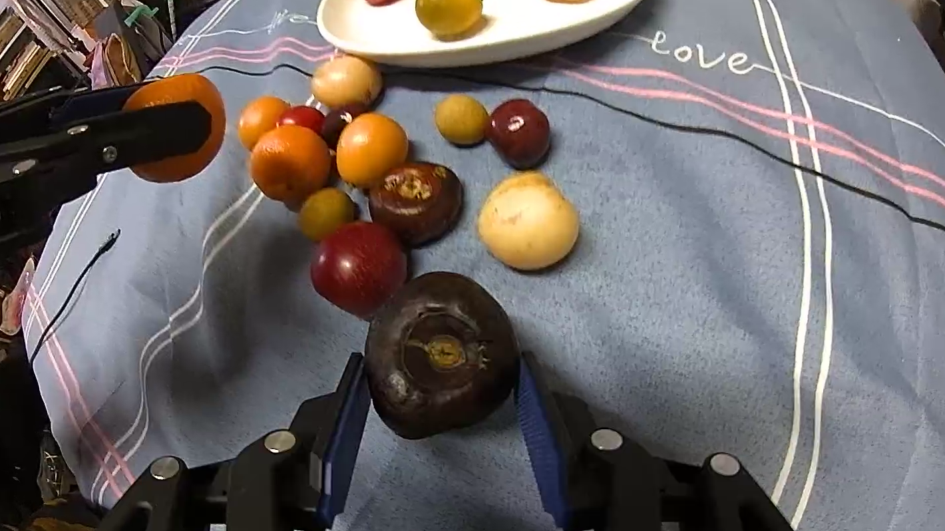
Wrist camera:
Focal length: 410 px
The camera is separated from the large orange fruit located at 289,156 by 0.193 m.
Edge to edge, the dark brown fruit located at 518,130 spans 0.032 m.
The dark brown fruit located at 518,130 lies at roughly 0.175 m from the camera.
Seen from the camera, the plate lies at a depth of 0.237 m.
